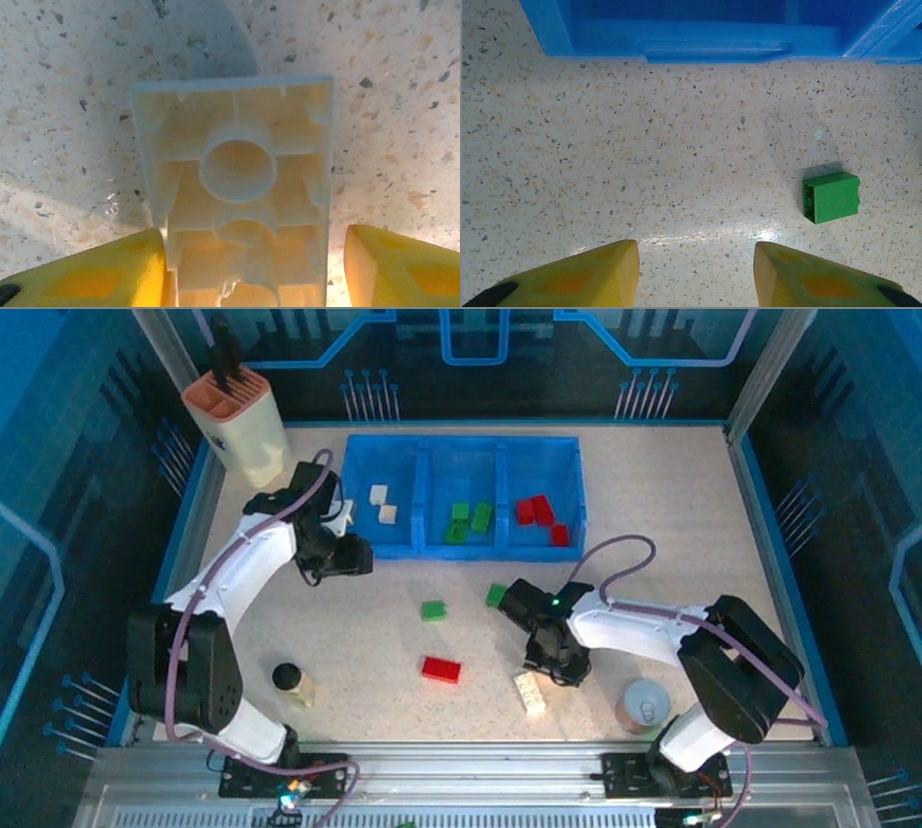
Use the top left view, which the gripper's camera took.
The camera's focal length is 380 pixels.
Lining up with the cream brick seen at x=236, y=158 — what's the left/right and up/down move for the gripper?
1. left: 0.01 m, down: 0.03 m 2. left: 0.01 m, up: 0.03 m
2.
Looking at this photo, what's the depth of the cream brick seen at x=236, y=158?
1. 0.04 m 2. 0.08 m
2.
